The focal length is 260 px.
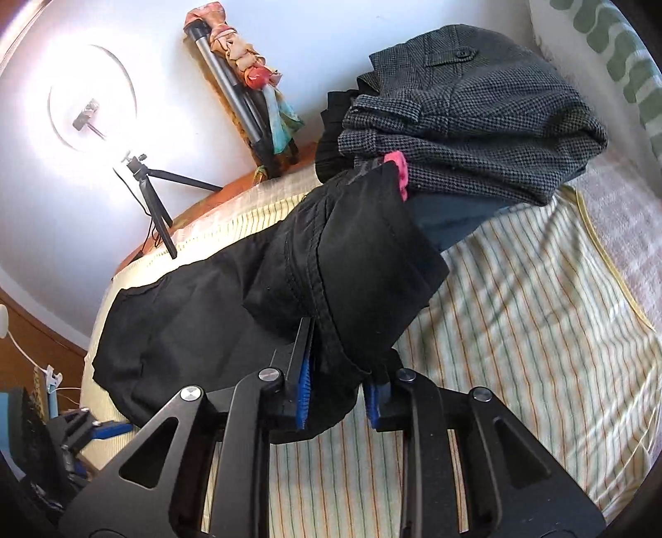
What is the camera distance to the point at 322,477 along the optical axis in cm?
13.9

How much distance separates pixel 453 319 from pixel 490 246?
7.2 centimetres

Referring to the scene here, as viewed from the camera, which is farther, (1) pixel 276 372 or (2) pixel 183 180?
(2) pixel 183 180

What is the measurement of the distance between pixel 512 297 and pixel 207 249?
39.8 centimetres

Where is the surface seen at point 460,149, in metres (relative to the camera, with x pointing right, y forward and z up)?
(0.084, 0.138, 0.079)

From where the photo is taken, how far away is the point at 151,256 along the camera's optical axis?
460mm

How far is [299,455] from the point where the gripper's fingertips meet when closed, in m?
0.112

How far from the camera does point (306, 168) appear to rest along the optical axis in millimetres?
377

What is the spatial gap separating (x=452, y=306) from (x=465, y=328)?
2.0 centimetres

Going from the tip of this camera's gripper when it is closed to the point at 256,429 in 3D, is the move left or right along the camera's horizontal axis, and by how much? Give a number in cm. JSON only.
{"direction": "left", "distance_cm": 2.0}

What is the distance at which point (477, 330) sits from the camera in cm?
15.2

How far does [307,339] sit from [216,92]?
43.1 centimetres

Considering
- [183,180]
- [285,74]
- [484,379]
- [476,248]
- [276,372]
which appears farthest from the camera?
[183,180]

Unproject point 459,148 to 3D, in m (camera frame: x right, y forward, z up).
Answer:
(0.084, 0.140, 0.080)

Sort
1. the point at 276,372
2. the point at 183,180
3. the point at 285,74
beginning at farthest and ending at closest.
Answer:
the point at 183,180
the point at 285,74
the point at 276,372

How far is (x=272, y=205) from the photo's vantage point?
35.1cm

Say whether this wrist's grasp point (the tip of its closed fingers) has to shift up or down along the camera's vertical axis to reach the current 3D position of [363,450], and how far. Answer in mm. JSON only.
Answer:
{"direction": "down", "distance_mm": 87}

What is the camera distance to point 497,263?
170 mm

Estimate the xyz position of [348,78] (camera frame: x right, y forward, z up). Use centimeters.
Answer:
(2.8, 35.2, 33.5)

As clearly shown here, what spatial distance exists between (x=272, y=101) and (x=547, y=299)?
41.7cm

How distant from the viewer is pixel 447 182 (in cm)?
14.0

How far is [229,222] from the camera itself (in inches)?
15.09

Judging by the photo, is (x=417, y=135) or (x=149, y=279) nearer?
(x=417, y=135)

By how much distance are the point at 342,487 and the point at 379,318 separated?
143 mm

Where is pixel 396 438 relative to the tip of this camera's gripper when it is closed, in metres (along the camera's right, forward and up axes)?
(0.041, 0.009, -0.076)

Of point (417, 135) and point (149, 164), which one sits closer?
point (417, 135)

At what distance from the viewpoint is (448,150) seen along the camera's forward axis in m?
0.130
